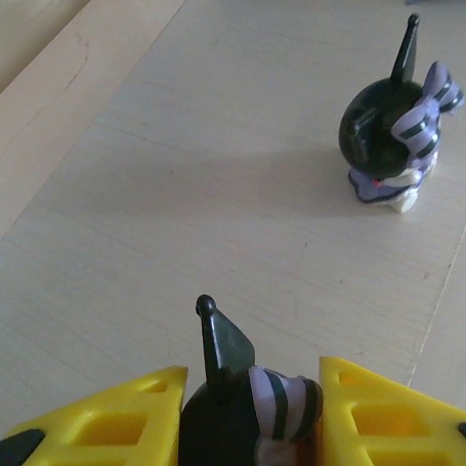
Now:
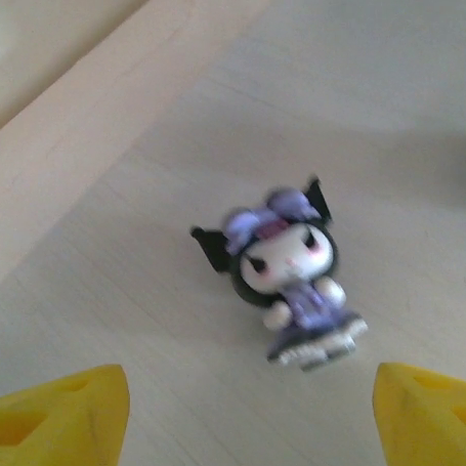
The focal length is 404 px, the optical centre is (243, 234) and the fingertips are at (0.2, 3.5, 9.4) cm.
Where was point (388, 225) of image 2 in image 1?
[273, 241]
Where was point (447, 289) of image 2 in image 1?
[326, 291]
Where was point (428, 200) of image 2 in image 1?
[304, 212]
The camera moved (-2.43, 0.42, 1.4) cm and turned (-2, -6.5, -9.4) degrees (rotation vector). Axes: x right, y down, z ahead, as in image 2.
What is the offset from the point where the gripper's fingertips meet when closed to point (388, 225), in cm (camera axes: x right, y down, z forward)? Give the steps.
Match in image 1: (273, 241)
Lens distortion: small
Without the rotation = (273, 241) rotated by (2, 6.5, 9.4) degrees = (319, 236)
Disparity in x = 319 - 388 = -69 px
Pixels from centre = 319 - 243 = 76 px
Depth = (focal length * move right - pixels from centre * move ahead) / disparity = (404 * (-2.43) - 76 * 1.4) / (-69) = (-981.72 - 106.4) / (-69) = -1088.12 / (-69) = 15.8 cm
Right of the camera = (x - centre x) * depth / focal length = (388 - 243) * 15.8 / 404 = 5.7 cm
Down from the camera = (y - centre y) * depth / focal length = (225 - 234) * 15.8 / 404 = -0.4 cm
From the fingertips = (right, down, depth) - fingertips = (5.7, -0.4, 15.8) - (0.2, 3.5, 9.4) = (5.5, -3.9, 6.4) cm
Between the fingers? no
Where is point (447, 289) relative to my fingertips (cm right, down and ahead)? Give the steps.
Match in image 1: (326, 291)
Lens distortion: small
Without the rotation = (326, 291) rotated by (2, 6.5, 9.4) degrees = (365, 295)
Disparity in x = 365 - 447 = -82 px
Pixels from centre = 365 - 243 = 122 px
Depth = (focal length * move right - pixels from centre * move ahead) / disparity = (404 * (-2.43) - 122 * 1.4) / (-82) = (-981.72 - 170.8) / (-82) = -1152.52 / (-82) = 14.1 cm
Right of the camera = (x - centre x) * depth / focal length = (447 - 243) * 14.1 / 404 = 7.1 cm
Down from the camera = (y - centre y) * depth / focal length = (289 - 234) * 14.1 / 404 = 1.9 cm
From the fingertips = (right, down, depth) - fingertips = (7.1, 1.9, 14.1) - (0.2, 3.5, 9.4) = (6.9, -1.6, 4.7) cm
Between the fingers? no
